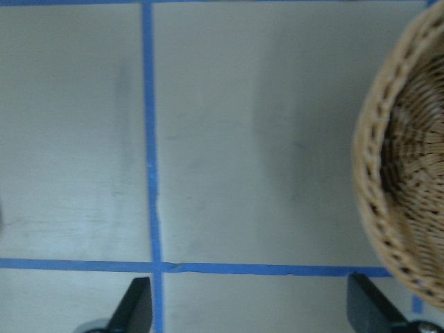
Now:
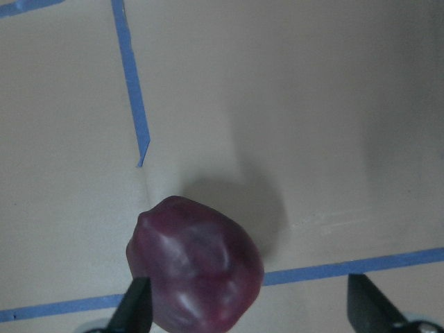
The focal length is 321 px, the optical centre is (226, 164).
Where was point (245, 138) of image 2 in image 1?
out of view
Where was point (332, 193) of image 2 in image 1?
[31, 207]
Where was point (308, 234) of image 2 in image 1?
[11, 234]
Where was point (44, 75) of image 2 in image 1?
out of view
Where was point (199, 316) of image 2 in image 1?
out of view
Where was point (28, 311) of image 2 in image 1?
out of view
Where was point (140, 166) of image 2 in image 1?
out of view
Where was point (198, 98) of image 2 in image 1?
out of view
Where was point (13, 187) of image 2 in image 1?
out of view
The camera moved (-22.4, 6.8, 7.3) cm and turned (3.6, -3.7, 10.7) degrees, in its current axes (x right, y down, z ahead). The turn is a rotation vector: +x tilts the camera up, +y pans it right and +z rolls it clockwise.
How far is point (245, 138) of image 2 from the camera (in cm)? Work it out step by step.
Match in image 1: out of view, so can't triangulate
Depth by eye ≈ 23.3 cm
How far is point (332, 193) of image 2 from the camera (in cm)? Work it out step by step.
Match in image 1: (31, 207)
Lens distortion: small
Corrected for the turn = (31, 207) rotated by (-3.6, 3.7, -10.7) degrees = (69, 259)
Disparity in x = 69 − 332 = -263 px
Pixels from centre = 69 − 226 = -157 px
Depth = (focal length × move right − pixels from centre × move ahead) / disparity = (321 × (-22.4) − (-157) × 7.3) / (-263) = (-7190.4 − (-1146.1)) / (-263) = -6044.3 / (-263) = 23.0 cm
